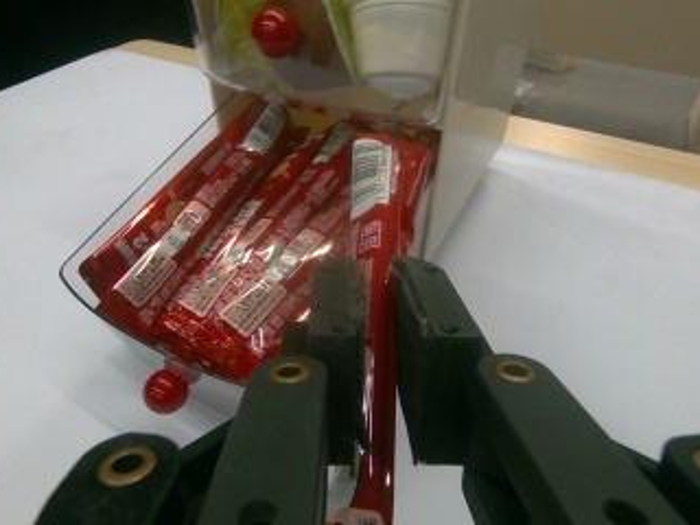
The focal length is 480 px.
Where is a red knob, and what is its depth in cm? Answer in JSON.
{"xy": [167, 388], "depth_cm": 18.3}
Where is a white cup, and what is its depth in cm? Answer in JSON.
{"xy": [399, 27], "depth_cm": 17.5}
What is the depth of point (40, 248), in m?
0.300
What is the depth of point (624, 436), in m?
0.203
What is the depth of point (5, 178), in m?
0.358
